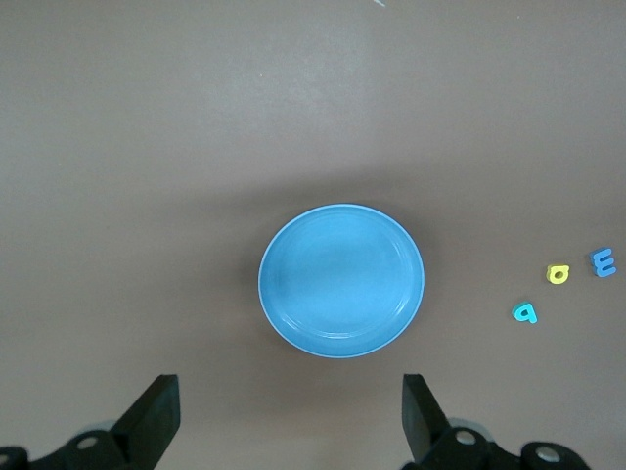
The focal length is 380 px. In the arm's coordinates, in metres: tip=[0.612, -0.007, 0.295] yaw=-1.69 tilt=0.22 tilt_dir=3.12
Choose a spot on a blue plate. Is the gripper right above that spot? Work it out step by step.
Blue plate: pixel (342, 269)
Spot straight below the gripper: (301, 219)
Offset right in the picture: about 0.048 m
Offset up in the picture: about -0.067 m
Picture right, in the arm's axes = (cos(yaw), sin(yaw)) = (cos(-1.69), sin(-1.69)) = (-0.119, -0.993)
Picture up, in the arm's axes = (-sin(yaw), cos(yaw)) = (0.993, -0.119)
Move = offset right * picture right + offset up * picture up = 0.048 * (-0.119, -0.993) + (-0.067) * (0.993, -0.119) = (-0.072, -0.040) m
New position = tip + move = (0.612, -0.007) + (-0.072, -0.040) = (0.540, -0.047) m
Length of the move = sqrt((-0.072)^2 + (-0.040)^2) = 0.082 m
Lined up (within 0.02 m)? 0.082 >= 0.02, so no
